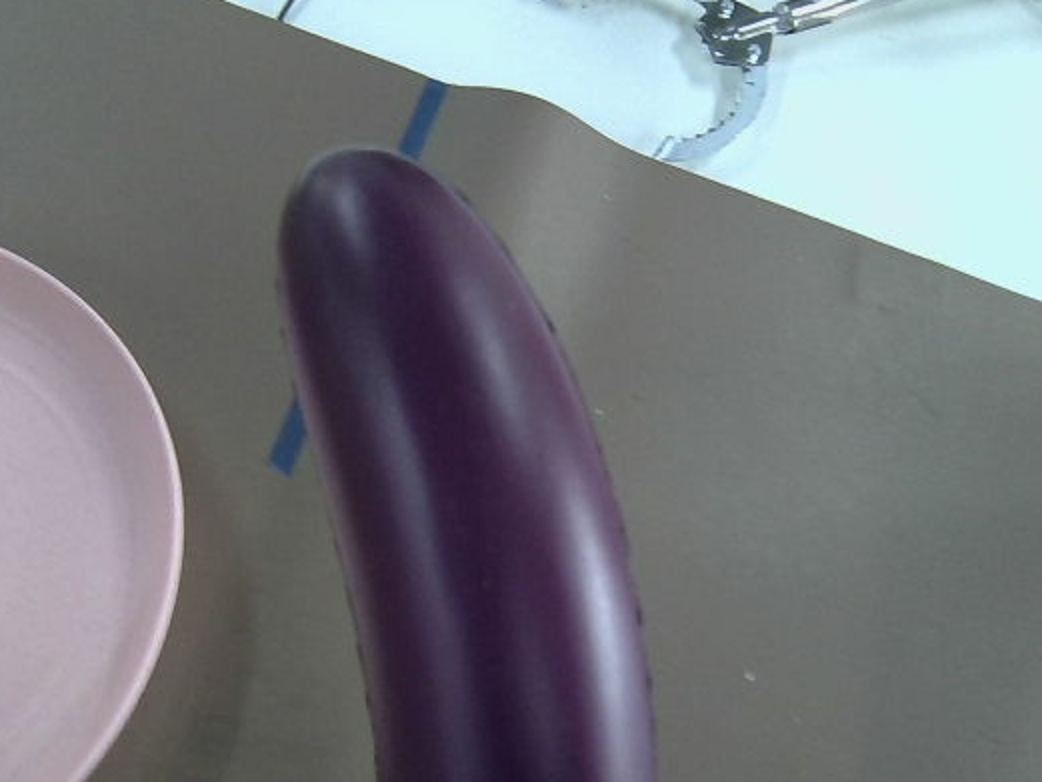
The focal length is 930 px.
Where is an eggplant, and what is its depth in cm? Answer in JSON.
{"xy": [475, 513], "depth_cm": 9.4}
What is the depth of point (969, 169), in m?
0.514
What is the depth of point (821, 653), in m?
0.340
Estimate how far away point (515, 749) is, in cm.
9.3
